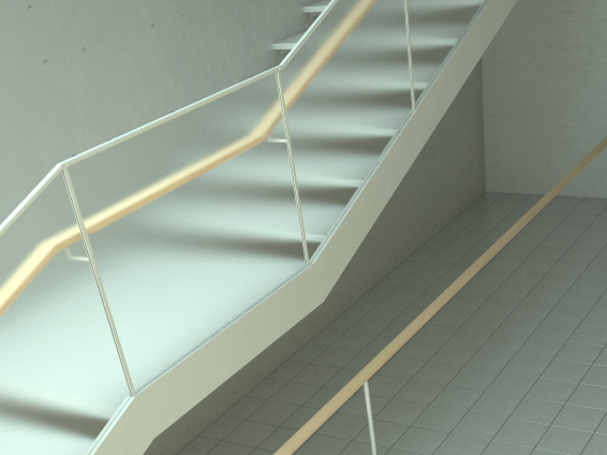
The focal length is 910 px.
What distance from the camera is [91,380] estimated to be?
3954mm

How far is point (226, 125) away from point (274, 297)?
2.94 feet

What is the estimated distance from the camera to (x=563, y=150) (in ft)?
35.3

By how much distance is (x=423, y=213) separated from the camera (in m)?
10.0

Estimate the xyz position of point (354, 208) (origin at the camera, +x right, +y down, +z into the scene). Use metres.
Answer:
(0.30, -0.10, 5.71)

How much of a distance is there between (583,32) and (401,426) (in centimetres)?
533

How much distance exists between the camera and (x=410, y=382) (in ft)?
24.0

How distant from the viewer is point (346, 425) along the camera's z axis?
6.82m

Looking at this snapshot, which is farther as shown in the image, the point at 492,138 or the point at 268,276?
the point at 492,138

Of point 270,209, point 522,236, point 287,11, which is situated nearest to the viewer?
point 270,209

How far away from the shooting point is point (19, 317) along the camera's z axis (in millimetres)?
3649

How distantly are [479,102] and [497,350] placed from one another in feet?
13.6

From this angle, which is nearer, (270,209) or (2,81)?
(270,209)

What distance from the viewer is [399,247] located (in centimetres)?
965

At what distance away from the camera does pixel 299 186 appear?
5.25 meters

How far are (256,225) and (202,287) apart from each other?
20.5 inches

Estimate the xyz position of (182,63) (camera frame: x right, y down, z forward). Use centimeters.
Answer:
(-79, -101, 682)

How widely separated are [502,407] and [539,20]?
5096 mm

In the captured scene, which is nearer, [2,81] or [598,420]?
[2,81]

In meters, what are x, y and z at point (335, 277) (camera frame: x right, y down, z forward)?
(0.18, 0.28, 5.57)

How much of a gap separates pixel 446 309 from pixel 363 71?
10.8 ft

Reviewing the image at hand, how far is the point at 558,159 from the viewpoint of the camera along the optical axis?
426 inches

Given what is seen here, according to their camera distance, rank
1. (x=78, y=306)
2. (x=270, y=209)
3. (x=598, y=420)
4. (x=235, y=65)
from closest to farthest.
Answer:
(x=78, y=306), (x=270, y=209), (x=598, y=420), (x=235, y=65)
